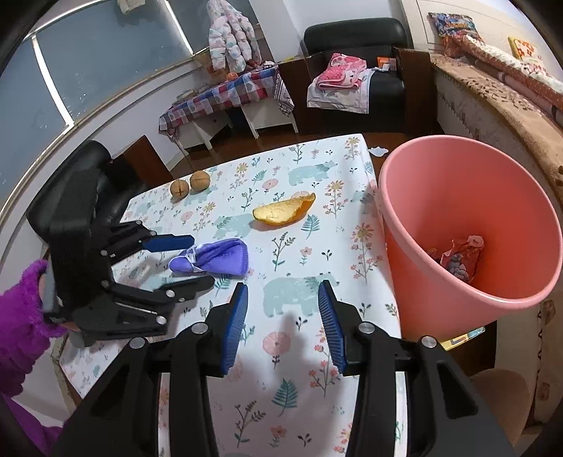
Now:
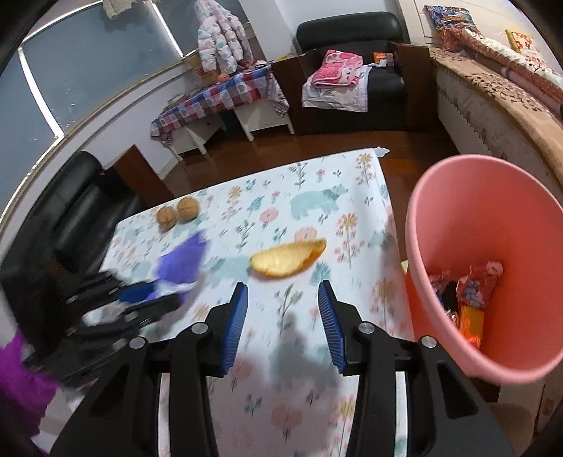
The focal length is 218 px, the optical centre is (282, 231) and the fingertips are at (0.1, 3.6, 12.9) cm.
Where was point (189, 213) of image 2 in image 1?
[200, 184]
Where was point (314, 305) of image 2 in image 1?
[304, 247]
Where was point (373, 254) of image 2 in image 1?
[354, 207]
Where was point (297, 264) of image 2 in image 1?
[291, 214]
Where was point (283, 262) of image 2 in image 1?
[280, 214]
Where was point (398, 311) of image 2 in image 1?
[375, 245]
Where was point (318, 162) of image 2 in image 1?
[313, 144]
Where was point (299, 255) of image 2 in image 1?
[293, 207]
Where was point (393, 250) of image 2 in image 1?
[371, 204]
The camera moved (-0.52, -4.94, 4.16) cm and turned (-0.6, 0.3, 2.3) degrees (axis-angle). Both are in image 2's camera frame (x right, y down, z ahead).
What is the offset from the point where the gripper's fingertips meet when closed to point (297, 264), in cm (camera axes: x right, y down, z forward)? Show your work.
In image 1: (291, 214)
Lens distortion: small
Corrected for the turn = (291, 214) rotated by (0.6, -0.3, -2.3) degrees = (289, 211)
Shift in y = 211 - 264 = -53 px
Pixels from centre = 211 - 231 = -20 px
Depth = (focal length × move down - pixels from centre × move ahead) / shift = (218 × (-4.94) - (-20) × 4.16) / (-53) = (-1076.92 - (-83.2)) / (-53) = -993.72 / (-53) = 18.7 cm
Right of the camera = (x - centre x) × depth / focal length = (297 - 282) × 18.7 / 218 = 1.3 cm
Down from the camera = (y - centre y) × depth / focal length = (264 - 231) × 18.7 / 218 = 2.8 cm
From the fingertips = (right, down, depth) - fingertips = (1.3, 2.8, 18.7) - (0.1, 3.6, 12.9) = (1.2, -0.8, 5.8) cm
Between the fingers? no
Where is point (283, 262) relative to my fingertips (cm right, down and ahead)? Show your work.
In image 1: (280, 214)
Lens distortion: small
Corrected for the turn = (280, 214) rotated by (0.6, -0.3, -2.3) degrees = (278, 212)
Shift in y = 212 - 262 = -50 px
Pixels from centre = 212 - 231 = -19 px
Depth = (focal length × move down - pixels from centre × move ahead) / shift = (218 × (-4.94) - (-19) × 4.16) / (-50) = (-1076.92 - (-79.04)) / (-50) = -997.88 / (-50) = 20.0 cm
Right of the camera = (x - centre x) × depth / focal length = (283 - 282) × 20.0 / 218 = 0.1 cm
Down from the camera = (y - centre y) × depth / focal length = (262 - 231) × 20.0 / 218 = 2.8 cm
From the fingertips = (right, down, depth) - fingertips = (0.1, 2.8, 20.0) - (0.1, 3.6, 12.9) = (0.0, -0.8, 7.1) cm
Between the fingers? no
